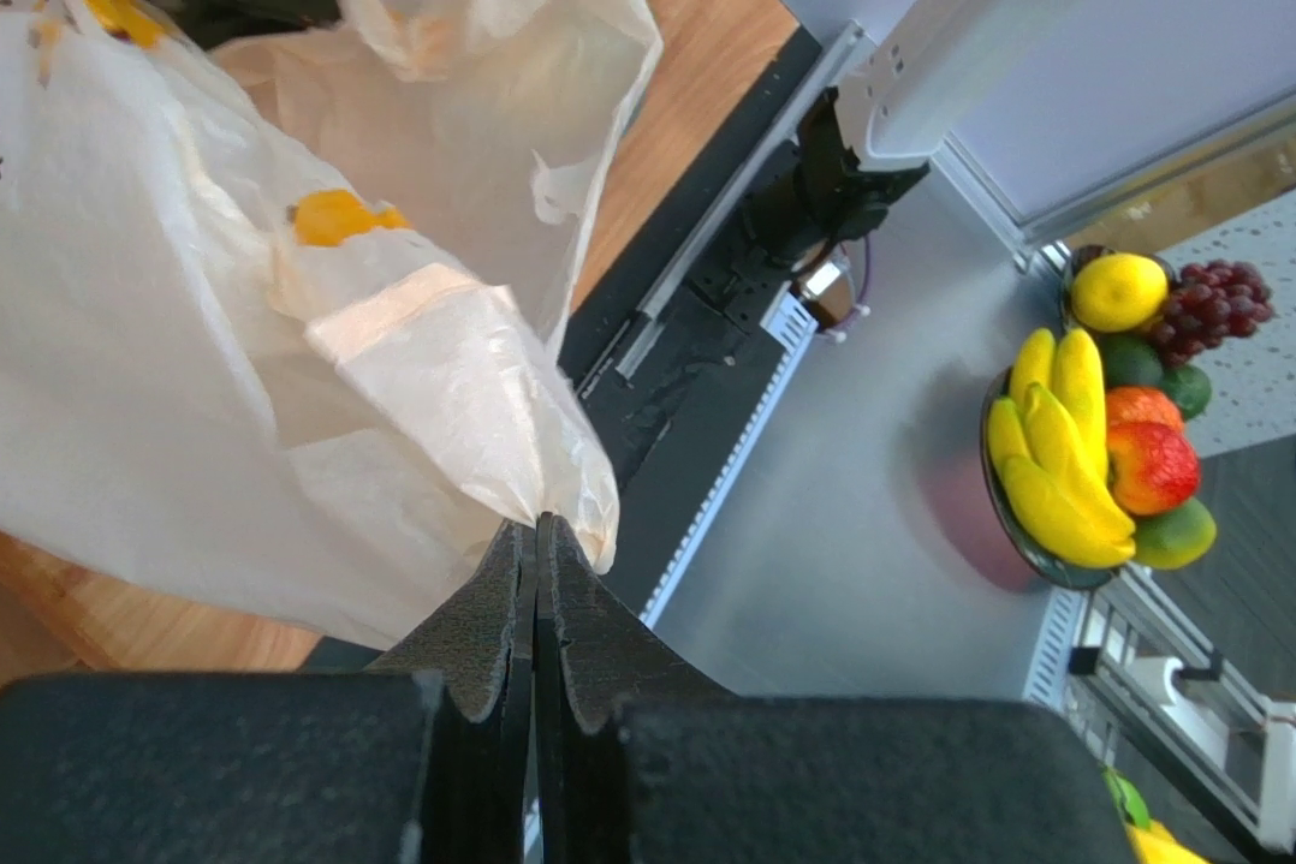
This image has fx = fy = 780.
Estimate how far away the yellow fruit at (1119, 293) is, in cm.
78.0
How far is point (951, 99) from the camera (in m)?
0.446
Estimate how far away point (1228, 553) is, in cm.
247.6
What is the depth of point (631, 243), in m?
0.588
